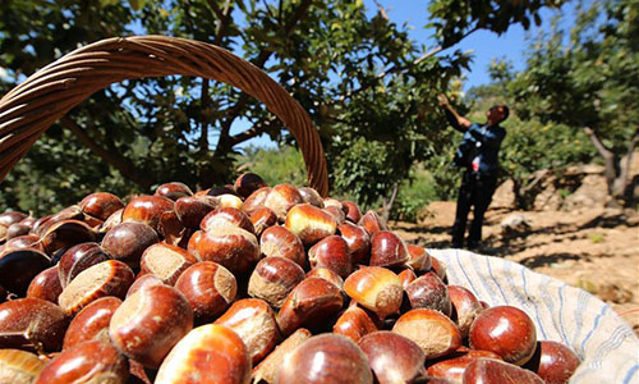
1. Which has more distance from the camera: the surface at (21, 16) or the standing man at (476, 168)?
The standing man at (476, 168)
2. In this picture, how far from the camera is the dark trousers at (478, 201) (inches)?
192.2 in
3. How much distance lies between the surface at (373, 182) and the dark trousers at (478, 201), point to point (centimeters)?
145.1 cm
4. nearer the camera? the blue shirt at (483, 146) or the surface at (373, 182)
The blue shirt at (483, 146)
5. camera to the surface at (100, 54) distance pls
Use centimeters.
160.4 cm
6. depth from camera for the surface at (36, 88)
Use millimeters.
1520 mm
